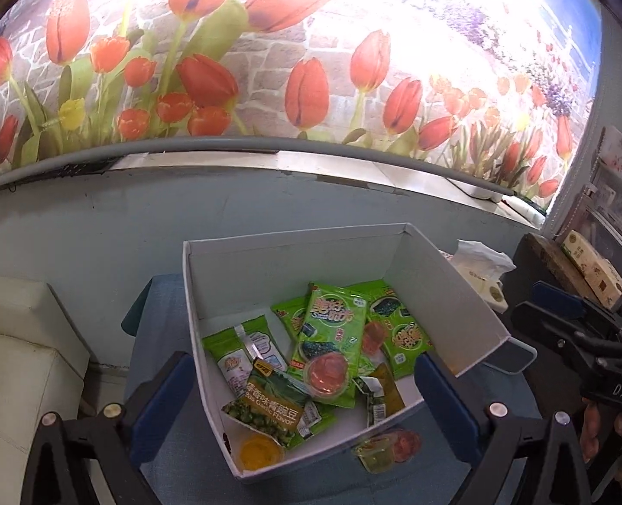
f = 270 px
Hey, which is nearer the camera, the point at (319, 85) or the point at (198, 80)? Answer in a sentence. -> The point at (198, 80) is in front.
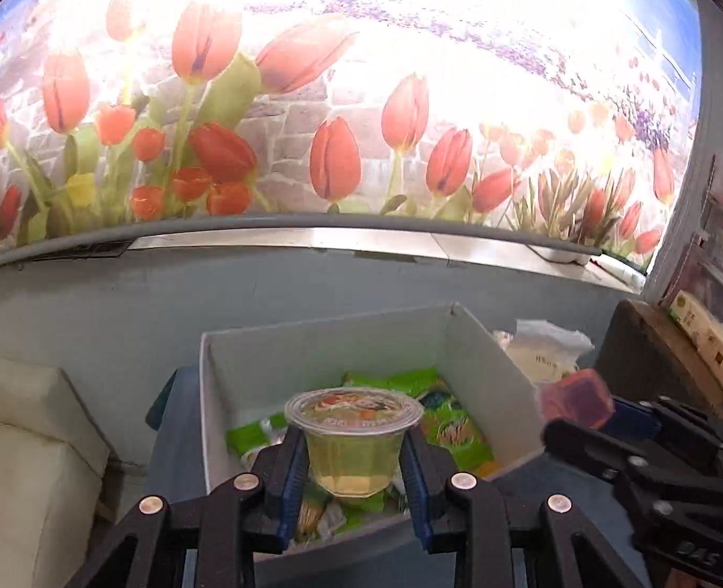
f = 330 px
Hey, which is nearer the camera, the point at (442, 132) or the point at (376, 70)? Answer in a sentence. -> The point at (376, 70) is in front.
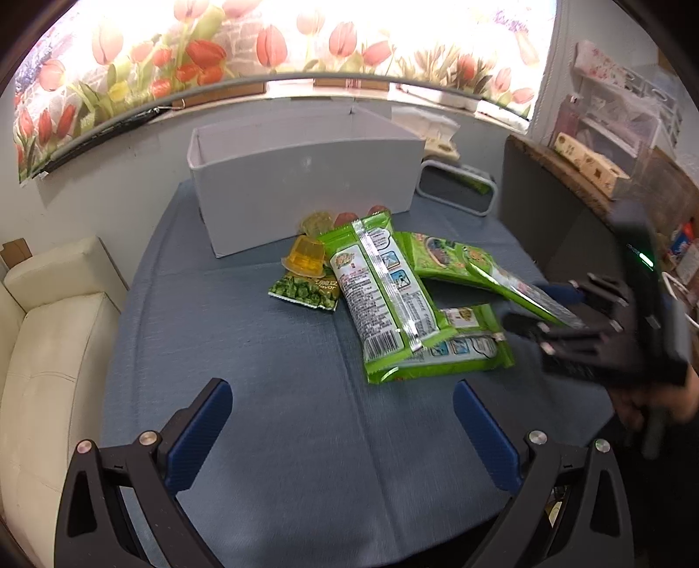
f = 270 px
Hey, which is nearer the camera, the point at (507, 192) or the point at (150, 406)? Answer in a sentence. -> The point at (150, 406) is in front.
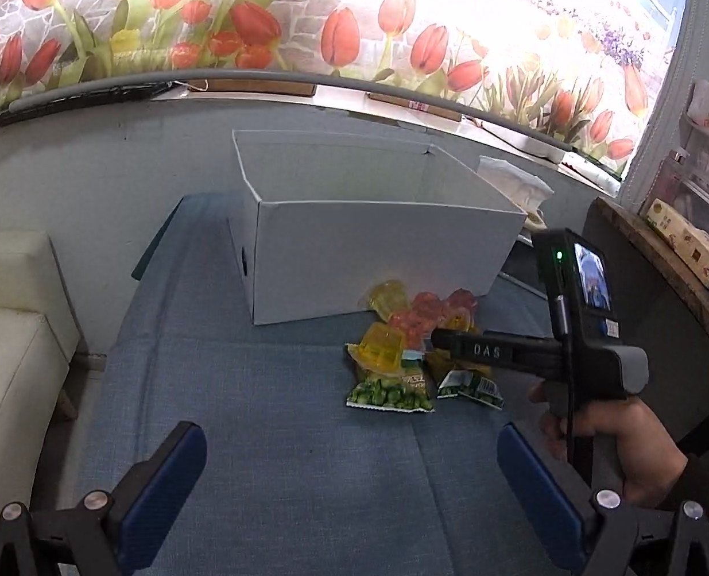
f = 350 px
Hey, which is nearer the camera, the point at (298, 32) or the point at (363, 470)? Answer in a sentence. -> The point at (363, 470) is in front.
